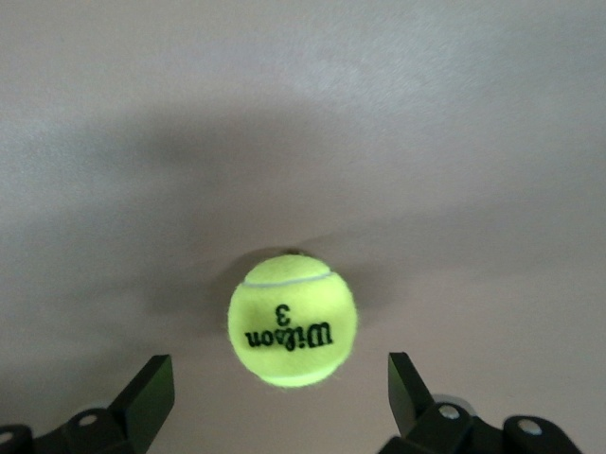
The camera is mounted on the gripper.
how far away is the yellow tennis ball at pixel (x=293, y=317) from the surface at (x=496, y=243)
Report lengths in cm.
13.7 centimeters
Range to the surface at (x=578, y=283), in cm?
23.3 centimeters
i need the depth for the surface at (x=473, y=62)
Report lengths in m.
0.192 meters
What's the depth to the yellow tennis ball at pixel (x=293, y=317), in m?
0.171 meters
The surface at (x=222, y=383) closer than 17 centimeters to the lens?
Nope
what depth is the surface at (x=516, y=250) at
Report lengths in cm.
22.5 centimeters
